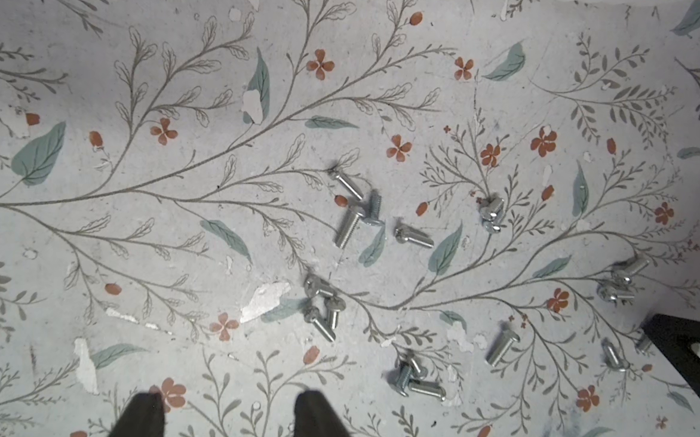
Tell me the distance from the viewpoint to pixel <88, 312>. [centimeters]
18 cm
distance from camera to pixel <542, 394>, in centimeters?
31 cm
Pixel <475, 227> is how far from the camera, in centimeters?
26 cm
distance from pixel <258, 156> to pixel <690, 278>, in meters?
0.30 m
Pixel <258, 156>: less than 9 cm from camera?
no
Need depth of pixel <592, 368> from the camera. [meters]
0.32 m
